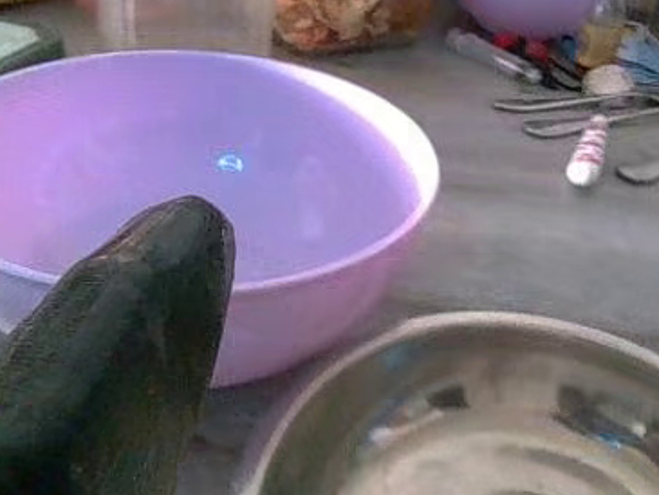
<question>What's the depth to point (497,123)? [cm] A rough figure will do. Spell it out.</question>
<answer>thirty-nine centimetres</answer>
<question>Depth to the small round steel bowl at (517,494), please. [cm] A rough figure will do. Spell it out.</question>
<answer>eighteen centimetres</answer>
<question>Estimate the true distance between point (609,145) and the small round steel bowl at (517,494). [cm] A rough figure will do. Spell it out.</question>
<answer>twenty-six centimetres</answer>
<question>Determine whether point (336,188) is located at a distance greater than 50 centimetres from the camera. (Y/N)</question>
<answer>N</answer>
